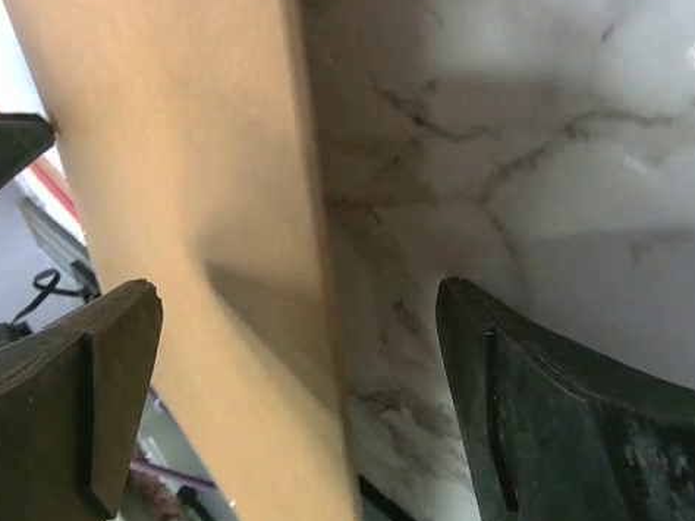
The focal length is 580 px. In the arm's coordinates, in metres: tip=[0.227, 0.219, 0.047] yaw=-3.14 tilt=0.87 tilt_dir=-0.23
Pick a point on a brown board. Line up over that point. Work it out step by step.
Brown board: at (192, 185)
Going straight down, the gripper lands at: (386, 235)
Offset right in the image ≈ -0.048 m
Offset up in the image ≈ 0.007 m
Image right, in the arm's axes = (cos(yaw), sin(yaw)) = (cos(-3.14), sin(-3.14)) = (-1.000, -0.002)
Image up, in the arm's axes = (-sin(yaw), cos(yaw)) = (0.002, -1.000)
Move = offset right * image right + offset up * image up = -0.048 * (-1.000, -0.002) + 0.007 * (0.002, -1.000) = (0.048, -0.007) m
New position = tip + move = (0.227, 0.219) + (0.048, -0.007) = (0.275, 0.212) m
Length of the move = sqrt(0.048^2 + (-0.007)^2) = 0.049 m
Lined up before the move (within 0.02 m)? 0.049 >= 0.02, so no
